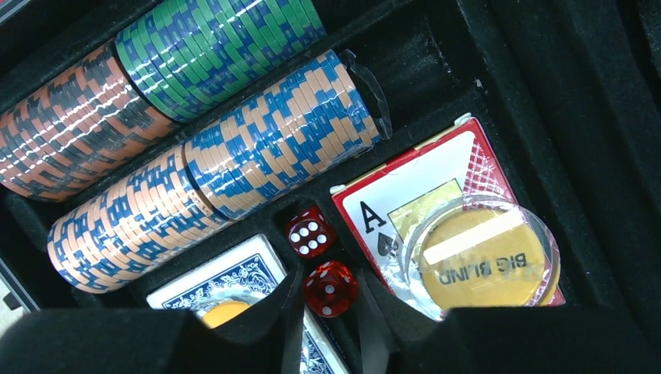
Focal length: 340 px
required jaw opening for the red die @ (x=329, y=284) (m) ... 0.023
